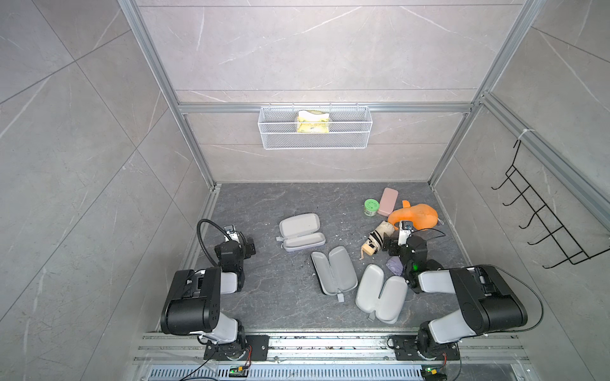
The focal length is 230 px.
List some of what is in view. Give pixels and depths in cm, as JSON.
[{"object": "pink rectangular case", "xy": [389, 199], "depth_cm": 112.8}, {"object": "green lidded small jar", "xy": [371, 206], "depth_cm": 107.2}]
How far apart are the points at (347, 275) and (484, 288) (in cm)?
47.0
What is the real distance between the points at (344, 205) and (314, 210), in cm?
14.9
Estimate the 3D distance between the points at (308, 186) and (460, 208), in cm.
73.7
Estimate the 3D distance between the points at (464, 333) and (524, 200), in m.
0.496
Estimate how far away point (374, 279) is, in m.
0.893
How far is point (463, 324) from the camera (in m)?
0.514
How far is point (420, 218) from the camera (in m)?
1.007
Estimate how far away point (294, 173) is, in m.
1.229
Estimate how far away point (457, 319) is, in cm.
54.0
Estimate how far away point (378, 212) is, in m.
1.098
